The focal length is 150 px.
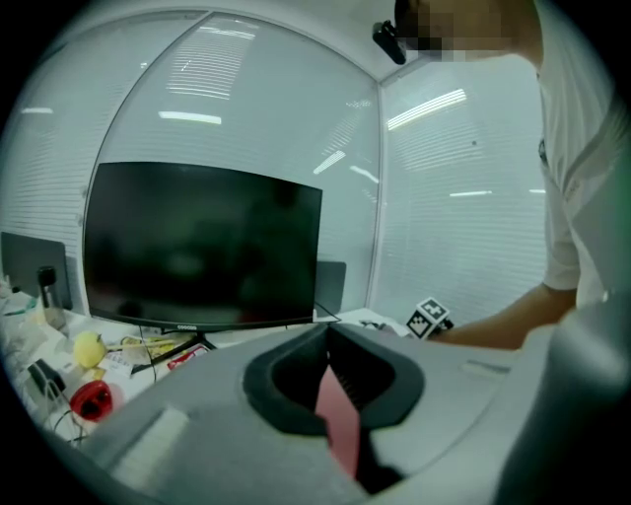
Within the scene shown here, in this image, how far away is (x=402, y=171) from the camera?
0.678 m

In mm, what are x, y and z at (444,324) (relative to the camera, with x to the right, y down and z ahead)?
(289, 171, 270)

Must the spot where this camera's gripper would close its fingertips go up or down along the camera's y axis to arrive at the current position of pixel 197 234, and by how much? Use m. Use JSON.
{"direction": "up", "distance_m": 0.091}

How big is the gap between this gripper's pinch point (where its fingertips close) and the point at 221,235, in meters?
0.304

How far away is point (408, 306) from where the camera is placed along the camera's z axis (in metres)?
0.632

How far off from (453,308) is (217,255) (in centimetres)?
81.2

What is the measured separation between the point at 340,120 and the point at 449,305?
3.234ft

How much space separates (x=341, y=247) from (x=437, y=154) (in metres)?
0.647

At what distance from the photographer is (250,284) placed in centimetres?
32.7

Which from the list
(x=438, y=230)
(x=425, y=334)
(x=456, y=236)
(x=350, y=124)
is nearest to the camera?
(x=425, y=334)

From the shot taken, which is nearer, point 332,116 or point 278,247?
point 278,247

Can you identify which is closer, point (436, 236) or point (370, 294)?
point (436, 236)

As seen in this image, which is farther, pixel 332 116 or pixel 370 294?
pixel 370 294

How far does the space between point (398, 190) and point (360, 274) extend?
49.2 cm

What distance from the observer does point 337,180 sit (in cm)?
63.2

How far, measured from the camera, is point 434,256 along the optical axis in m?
0.554

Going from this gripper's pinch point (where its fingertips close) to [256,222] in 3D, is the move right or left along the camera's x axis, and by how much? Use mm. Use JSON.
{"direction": "left", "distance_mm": 157}

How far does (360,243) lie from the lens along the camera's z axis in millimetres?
738

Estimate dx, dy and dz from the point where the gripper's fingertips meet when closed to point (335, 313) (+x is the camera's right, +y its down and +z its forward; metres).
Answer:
(0.059, 0.231, 0.545)

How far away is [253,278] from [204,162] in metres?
0.422

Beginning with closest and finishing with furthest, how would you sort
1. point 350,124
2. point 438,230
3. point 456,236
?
point 456,236 < point 438,230 < point 350,124

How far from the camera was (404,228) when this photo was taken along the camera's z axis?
0.678 m

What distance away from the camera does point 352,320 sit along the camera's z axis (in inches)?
25.93

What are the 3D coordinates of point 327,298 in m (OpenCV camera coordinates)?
(0.029, 0.201, 0.620)

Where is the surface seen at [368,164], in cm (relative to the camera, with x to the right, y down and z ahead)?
(25.4, -47.2, 71.8)

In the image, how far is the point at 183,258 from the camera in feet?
0.831

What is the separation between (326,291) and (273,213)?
40.0 centimetres
